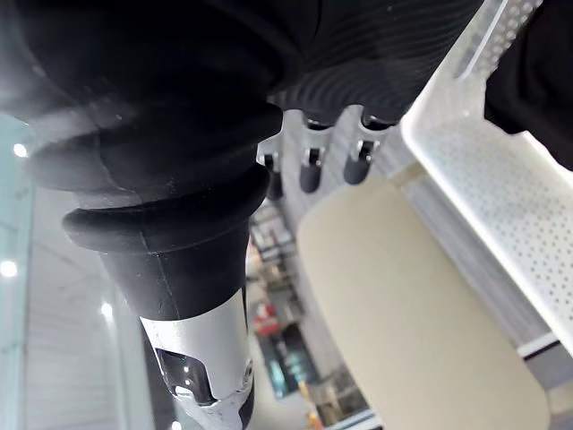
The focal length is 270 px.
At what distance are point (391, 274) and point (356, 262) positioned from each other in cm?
5.2

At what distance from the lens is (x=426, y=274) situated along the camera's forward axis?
38.1cm

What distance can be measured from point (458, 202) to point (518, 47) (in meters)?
0.176

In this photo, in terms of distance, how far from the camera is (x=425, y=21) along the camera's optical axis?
0.066 m

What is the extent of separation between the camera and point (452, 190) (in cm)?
34.0

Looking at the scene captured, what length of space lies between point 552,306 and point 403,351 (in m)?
0.166

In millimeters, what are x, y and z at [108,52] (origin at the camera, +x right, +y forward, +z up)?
(-24, 38, 25)

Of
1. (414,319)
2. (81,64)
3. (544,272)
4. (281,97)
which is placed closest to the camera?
(81,64)

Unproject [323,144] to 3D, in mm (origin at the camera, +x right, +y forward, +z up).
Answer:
(24, 149, 45)

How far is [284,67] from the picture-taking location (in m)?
0.062

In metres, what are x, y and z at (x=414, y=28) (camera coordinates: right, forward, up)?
(0.034, 0.068, 0.050)

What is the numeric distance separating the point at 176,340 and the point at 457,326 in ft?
1.268

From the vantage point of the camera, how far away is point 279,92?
0.077 meters

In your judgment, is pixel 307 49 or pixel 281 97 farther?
pixel 281 97

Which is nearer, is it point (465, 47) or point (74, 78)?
point (74, 78)

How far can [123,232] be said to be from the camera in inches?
2.08

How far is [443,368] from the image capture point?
0.333m

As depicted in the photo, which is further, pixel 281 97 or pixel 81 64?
pixel 281 97

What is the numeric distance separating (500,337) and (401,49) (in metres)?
0.395

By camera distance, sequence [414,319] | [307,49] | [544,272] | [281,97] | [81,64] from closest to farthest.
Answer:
[81,64], [307,49], [281,97], [544,272], [414,319]

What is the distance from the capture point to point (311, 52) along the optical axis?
0.068m

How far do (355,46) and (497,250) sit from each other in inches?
12.94

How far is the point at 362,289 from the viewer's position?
16.02 inches
